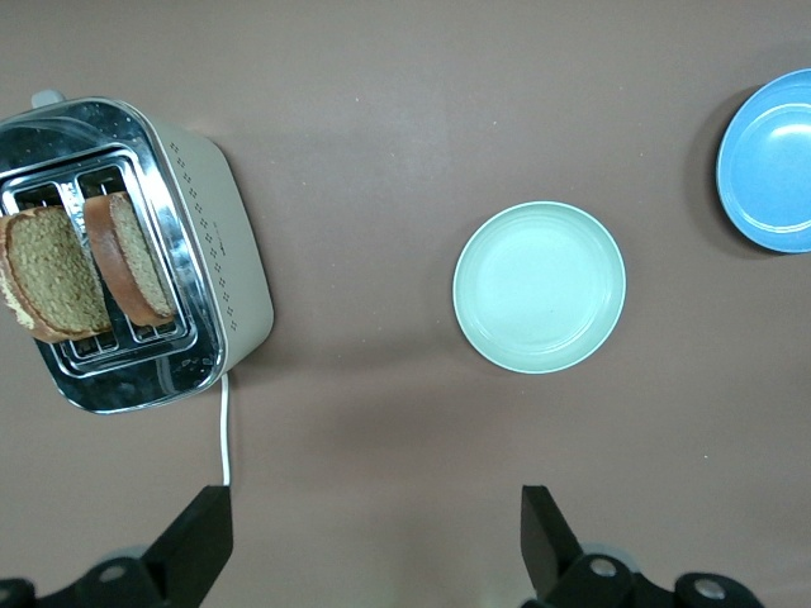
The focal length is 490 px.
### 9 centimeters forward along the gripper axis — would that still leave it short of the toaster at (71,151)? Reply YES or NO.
YES

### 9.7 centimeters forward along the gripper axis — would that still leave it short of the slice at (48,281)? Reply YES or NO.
YES

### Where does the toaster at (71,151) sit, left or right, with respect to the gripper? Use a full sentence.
Aligning the TCP with the toaster at (71,151) requires a shift to the left.

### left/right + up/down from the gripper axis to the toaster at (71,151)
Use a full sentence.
To line the gripper up with the toaster at (71,151) in its own frame, it should move 25.0 centimeters to the left and 16.5 centimeters up.

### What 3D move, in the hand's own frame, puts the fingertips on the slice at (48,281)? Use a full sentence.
Measured from the fingertips in the gripper frame, the slice at (48,281) lies 26.7 centimeters to the left, 6.5 centimeters up and 21.5 centimeters forward.

